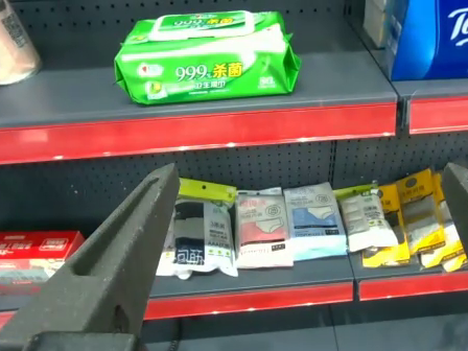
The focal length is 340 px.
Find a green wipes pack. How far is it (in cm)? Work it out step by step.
Position in the image: (208, 56)
Opposite edges: (114, 63), (291, 50)
Apparent span = sqrt((291 - 114)^2 + (63 - 50)^2) = 177 px
Real span ≈ 18.7 cm
Distance from the camera = focal length * real span / apparent span = 340 * 18.7 / 177 = 35.9 cm
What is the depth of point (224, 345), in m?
1.001
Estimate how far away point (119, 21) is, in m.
0.595
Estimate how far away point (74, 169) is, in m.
0.770
